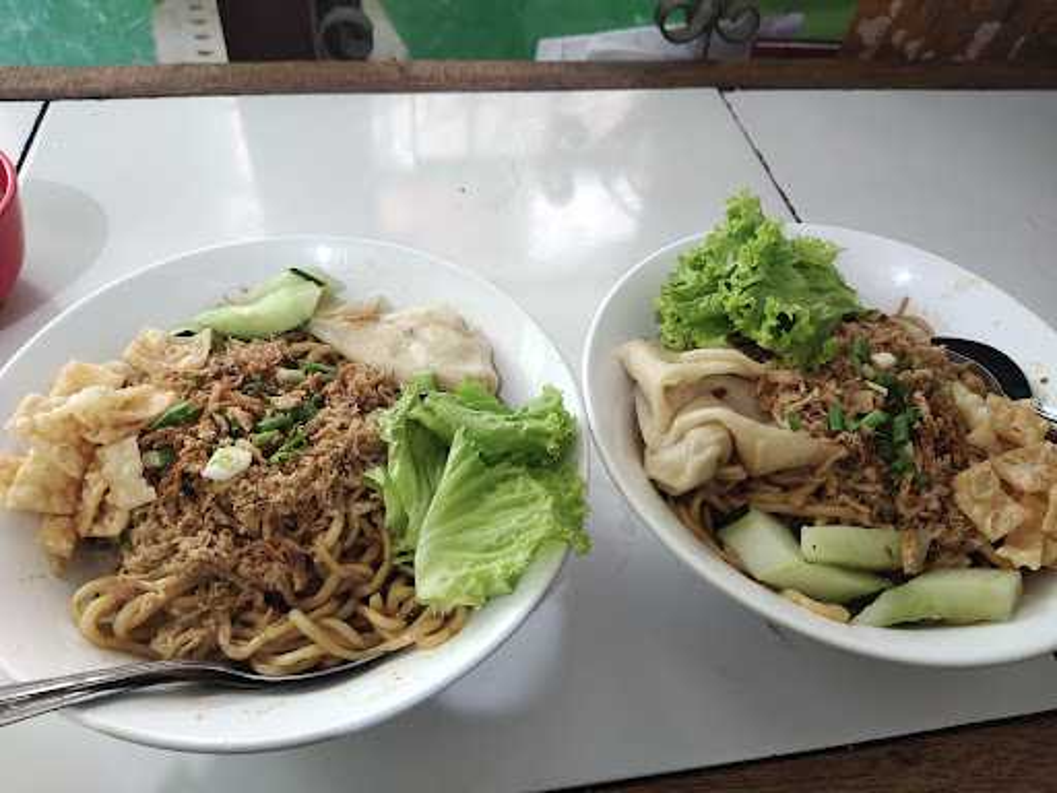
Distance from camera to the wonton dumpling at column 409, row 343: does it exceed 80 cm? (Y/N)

N

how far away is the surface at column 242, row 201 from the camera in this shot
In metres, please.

About 0.608 m.

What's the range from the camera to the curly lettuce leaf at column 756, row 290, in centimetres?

45.7 cm or so.

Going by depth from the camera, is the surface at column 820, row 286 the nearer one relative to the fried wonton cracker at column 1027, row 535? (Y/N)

N

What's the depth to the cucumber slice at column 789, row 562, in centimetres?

Somewhere near 40.3 cm.

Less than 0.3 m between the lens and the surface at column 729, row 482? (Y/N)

N

